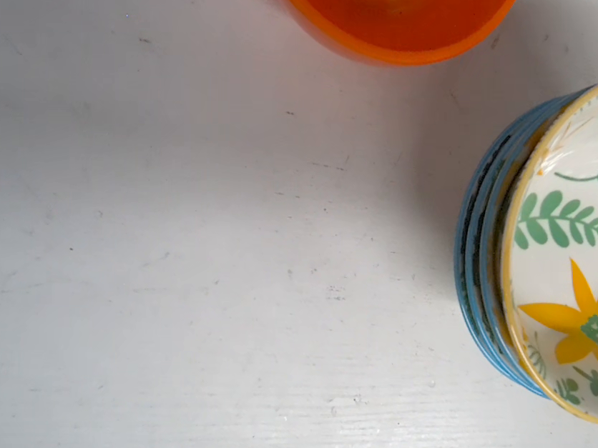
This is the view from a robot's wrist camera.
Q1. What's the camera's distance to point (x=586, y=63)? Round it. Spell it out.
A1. Twenty-five centimetres.

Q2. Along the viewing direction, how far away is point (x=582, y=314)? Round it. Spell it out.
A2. Twenty centimetres.

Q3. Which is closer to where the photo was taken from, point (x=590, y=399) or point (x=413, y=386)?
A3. Point (x=590, y=399).

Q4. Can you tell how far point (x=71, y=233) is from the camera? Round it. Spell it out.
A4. Twenty-two centimetres.

